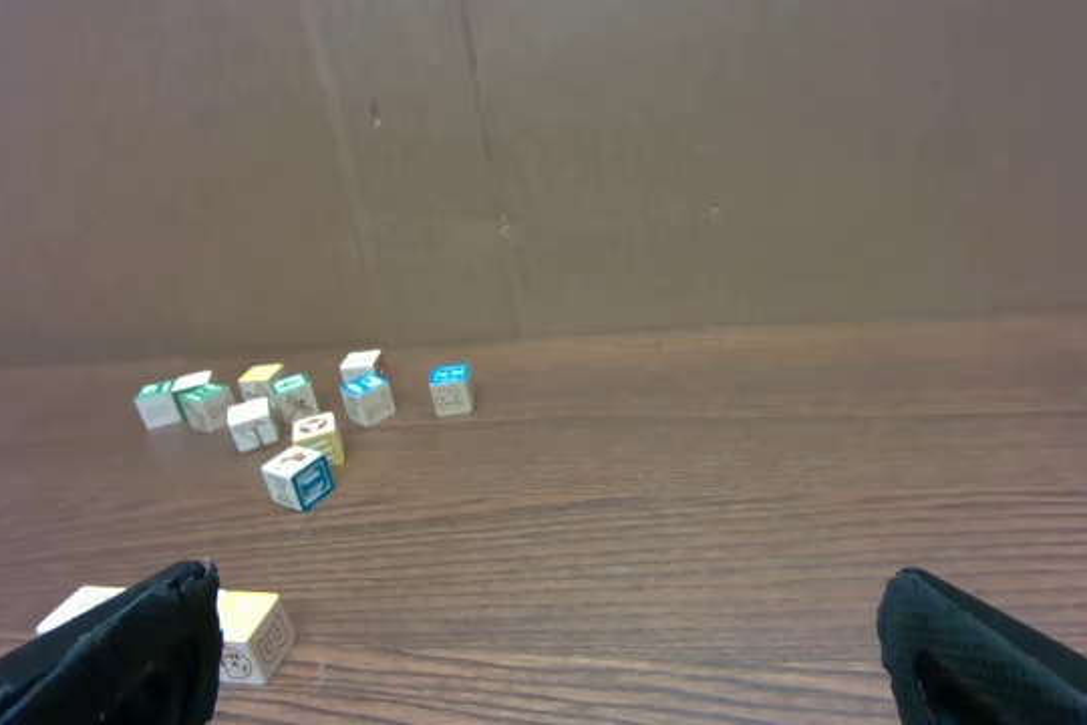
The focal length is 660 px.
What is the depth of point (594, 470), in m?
0.438
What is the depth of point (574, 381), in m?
0.560
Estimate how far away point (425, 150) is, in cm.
59.6
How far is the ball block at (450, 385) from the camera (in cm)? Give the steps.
Real span ≈ 4.1 cm
Edges: (448, 364), (455, 414)
Apparent span = √((455 − 448)² + (414 − 364)²) = 50 px
Depth = focal length × real span ÷ apparent span = 660 × 4.1 ÷ 50 = 54.1 cm
